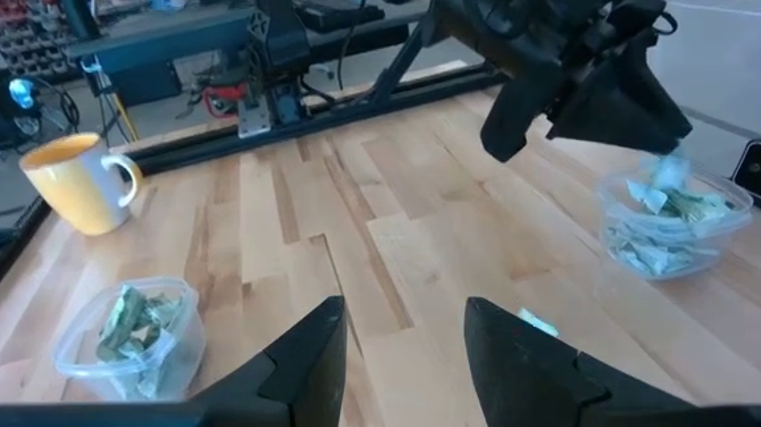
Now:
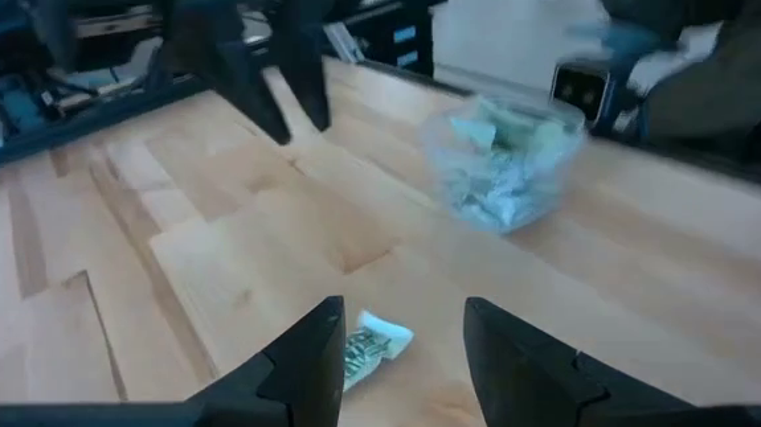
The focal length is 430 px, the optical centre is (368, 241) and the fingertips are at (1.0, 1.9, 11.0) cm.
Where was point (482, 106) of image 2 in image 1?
[659, 175]
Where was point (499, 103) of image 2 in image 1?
[677, 175]
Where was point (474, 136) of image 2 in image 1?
[646, 198]
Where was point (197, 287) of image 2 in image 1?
[400, 263]
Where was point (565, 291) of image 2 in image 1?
[698, 339]
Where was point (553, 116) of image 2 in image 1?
[724, 195]
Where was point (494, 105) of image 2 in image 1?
[671, 175]
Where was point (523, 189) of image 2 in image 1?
[679, 248]
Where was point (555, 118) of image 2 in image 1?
[725, 197]
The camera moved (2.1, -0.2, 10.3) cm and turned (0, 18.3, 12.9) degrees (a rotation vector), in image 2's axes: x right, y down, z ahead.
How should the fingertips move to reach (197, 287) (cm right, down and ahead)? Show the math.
Match in image 1: (400, 263)
Lens distortion: small
Corrected for the turn = (400, 263) rotated by (0, -18.3, -12.9) degrees = (266, 271)
Disparity in x = 266 - 197 = 69 px
Pixels from centre = 266 - 368 = -102 px
Depth = (focal length * move right - pixels from centre * move ahead) / disparity = (430 * 2.1 - (-102) * 10.3) / 69 = (903 - (-1050.6)) / 69 = 1953.6 / 69 = 28.3 cm
Right of the camera = (x - centre x) * depth / focal length = (197 - 368) * 28.3 / 430 = -11.3 cm
Down from the camera = (y - centre y) * depth / focal length = (287 - 241) * 28.3 / 430 = 3.0 cm
Offset = (right, down, depth) - fingertips = (-11.3, 3.0, 28.3) - (1.0, 1.9, 11.0) = (-12.3, 1.1, 17.3) cm
If I closed now, would that point be between the fingertips? no
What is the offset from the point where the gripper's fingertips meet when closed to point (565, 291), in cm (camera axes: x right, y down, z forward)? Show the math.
Match in image 1: (698, 339)
Lens distortion: small, but there's too little parallax to triangulate reliably
Depth by eye ≈ 23.0 cm
Right of the camera = (x - centre x) * depth / focal length = (565 - 368) * 23.0 / 430 = 10.5 cm
Down from the camera = (y - centre y) * depth / focal length = (291 - 241) * 23.0 / 430 = 2.7 cm
Offset = (right, down, depth) - fingertips = (10.5, 2.7, 23.0) - (1.0, 1.9, 11.0) = (9.5, 0.8, 12.0) cm
If I closed now, would that point be between the fingertips? no
